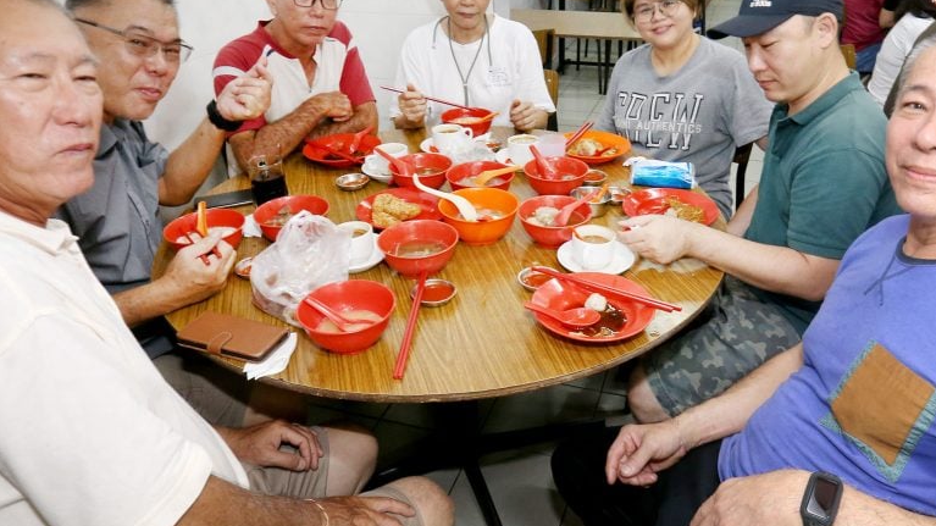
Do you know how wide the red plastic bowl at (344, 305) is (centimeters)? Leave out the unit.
12.5
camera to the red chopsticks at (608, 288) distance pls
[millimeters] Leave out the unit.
1045
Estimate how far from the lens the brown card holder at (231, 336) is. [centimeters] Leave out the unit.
96.2
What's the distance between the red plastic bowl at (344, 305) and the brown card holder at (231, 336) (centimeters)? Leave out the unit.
14.3
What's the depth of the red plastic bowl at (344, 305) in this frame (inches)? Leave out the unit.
40.6
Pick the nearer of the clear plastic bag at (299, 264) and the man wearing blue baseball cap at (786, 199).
clear plastic bag
